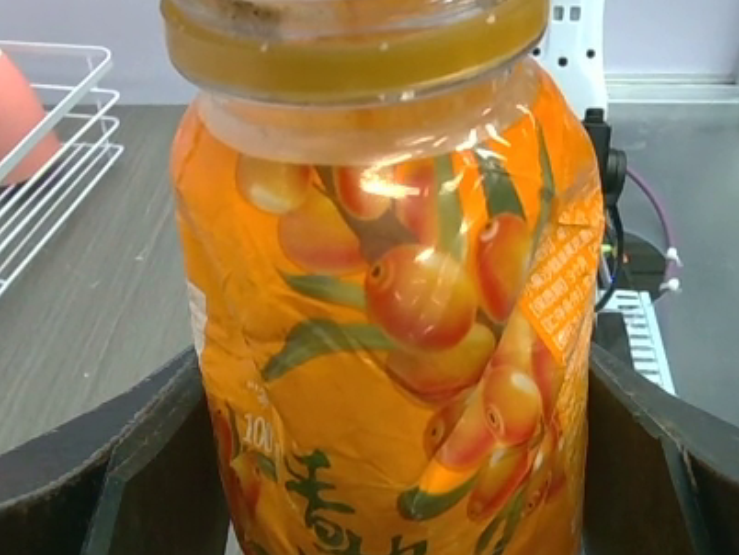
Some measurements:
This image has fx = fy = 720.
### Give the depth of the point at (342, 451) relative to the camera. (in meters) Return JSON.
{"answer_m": 0.087}

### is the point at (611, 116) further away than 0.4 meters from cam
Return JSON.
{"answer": true}

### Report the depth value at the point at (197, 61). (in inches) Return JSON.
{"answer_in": 3.1}

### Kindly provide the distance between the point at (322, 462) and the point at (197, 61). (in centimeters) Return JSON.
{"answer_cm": 4.8}

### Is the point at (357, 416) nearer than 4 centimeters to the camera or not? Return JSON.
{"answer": false}

